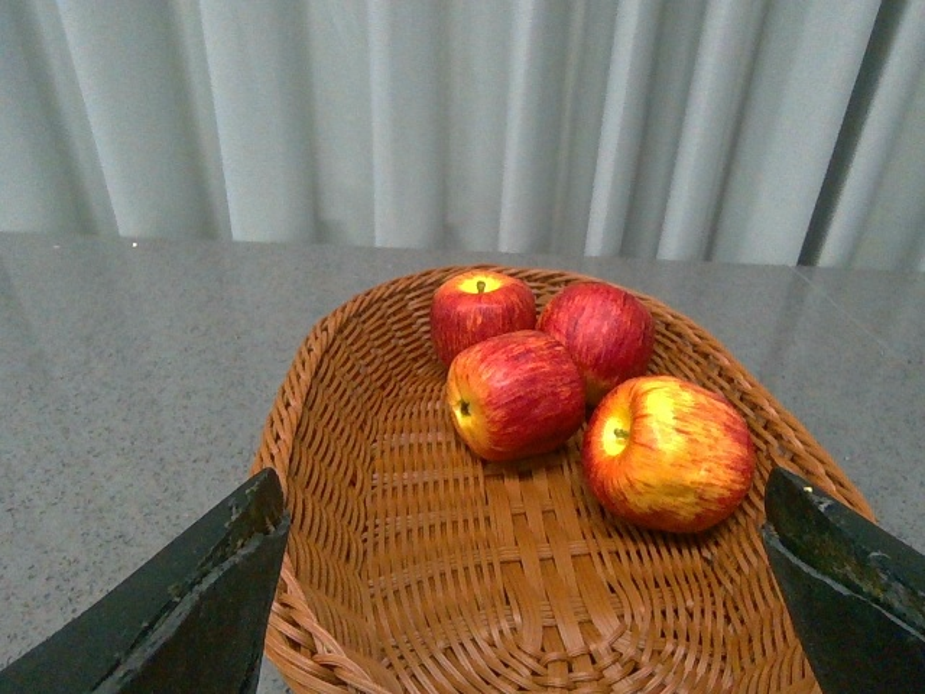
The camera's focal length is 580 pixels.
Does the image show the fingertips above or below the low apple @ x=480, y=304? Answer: below
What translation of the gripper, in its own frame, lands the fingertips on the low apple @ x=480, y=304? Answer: 0.1 cm right / 7.7 cm down / 23.0 cm forward
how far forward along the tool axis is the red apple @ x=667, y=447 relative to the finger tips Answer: ~10.7 cm
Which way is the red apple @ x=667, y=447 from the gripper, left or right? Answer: right
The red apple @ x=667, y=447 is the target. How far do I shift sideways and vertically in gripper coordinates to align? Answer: 7.4 cm right / 8.4 cm down
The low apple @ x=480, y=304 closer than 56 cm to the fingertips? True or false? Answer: true
